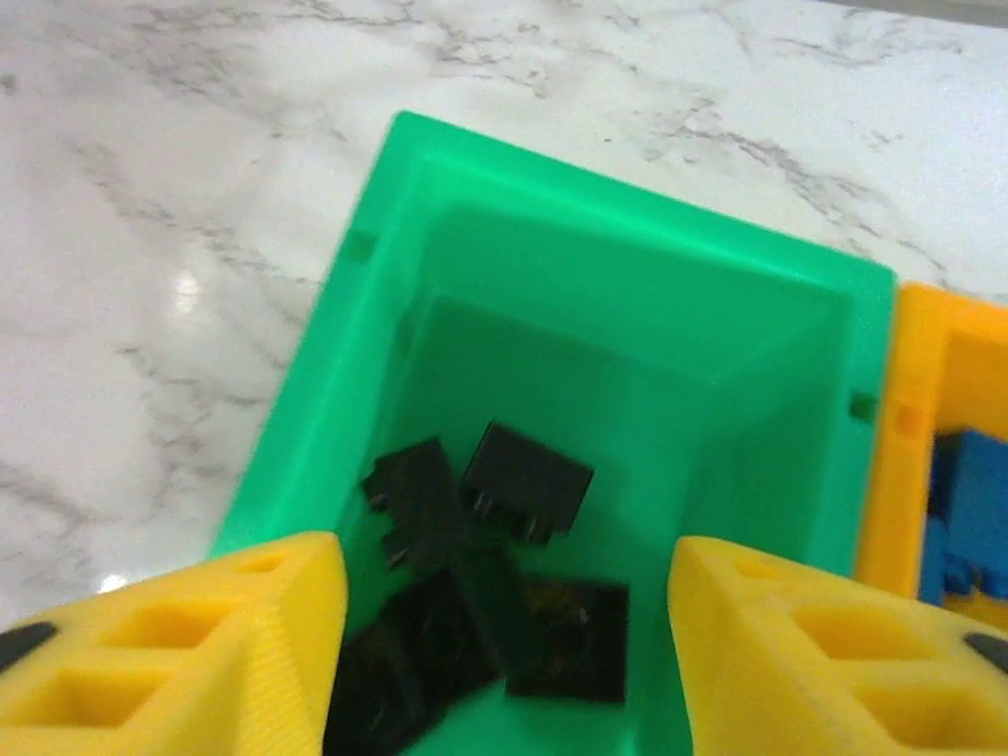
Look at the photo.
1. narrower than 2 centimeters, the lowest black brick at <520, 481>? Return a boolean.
False
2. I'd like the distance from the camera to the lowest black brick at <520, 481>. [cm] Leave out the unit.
17
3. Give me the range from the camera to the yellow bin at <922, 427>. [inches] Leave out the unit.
5
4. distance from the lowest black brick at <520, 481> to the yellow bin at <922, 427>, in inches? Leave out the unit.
4
